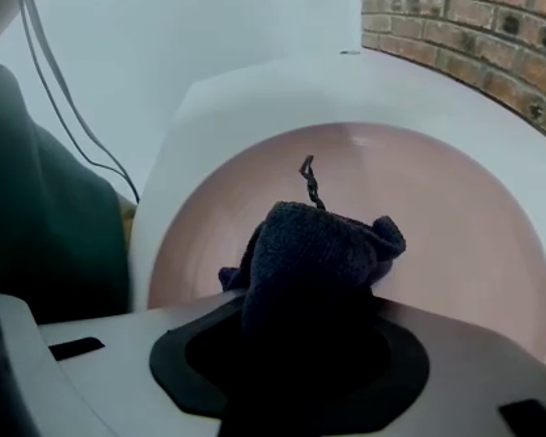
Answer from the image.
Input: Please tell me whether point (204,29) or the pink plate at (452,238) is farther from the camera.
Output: point (204,29)
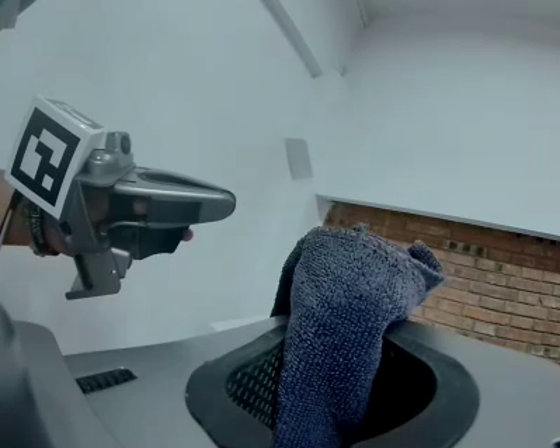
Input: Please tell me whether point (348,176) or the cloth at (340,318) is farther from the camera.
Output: point (348,176)
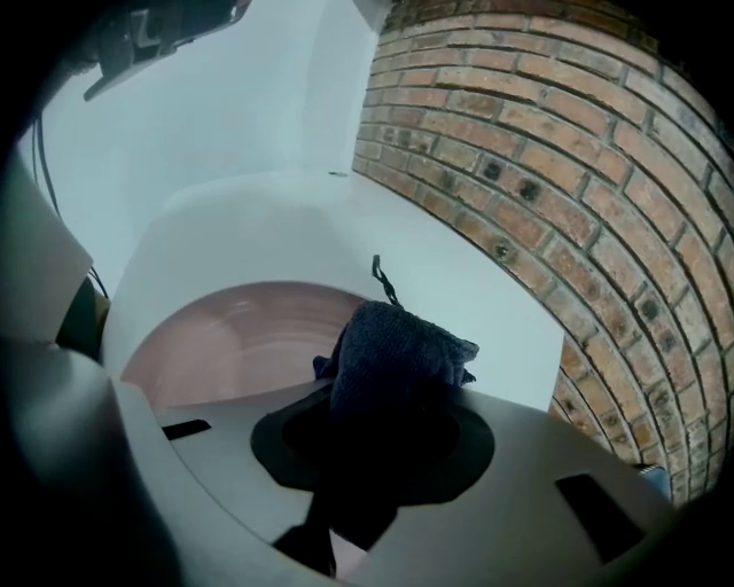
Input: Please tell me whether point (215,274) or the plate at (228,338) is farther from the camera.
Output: point (215,274)
